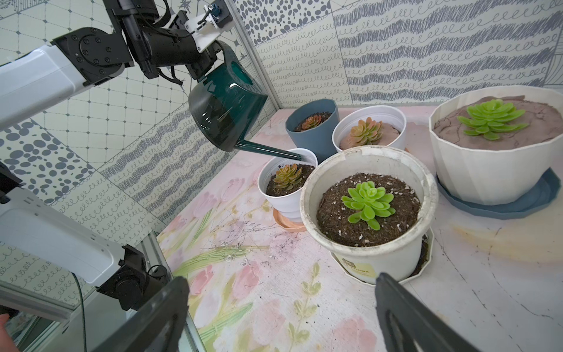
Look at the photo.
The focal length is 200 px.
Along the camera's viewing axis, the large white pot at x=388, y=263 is 236 mm out.
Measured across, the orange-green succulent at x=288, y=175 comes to 55 mm.
